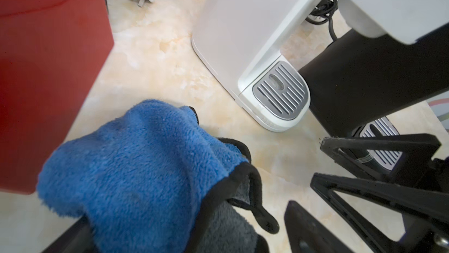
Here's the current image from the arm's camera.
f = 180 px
Relative to my gripper, is the red machine at (27, 41) on the left or the right? Return JSON. -> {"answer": "left"}
What's the approach distance from the fingertips to the red machine at (27, 41) (cm)? Return JSON. -> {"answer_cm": 5.2}
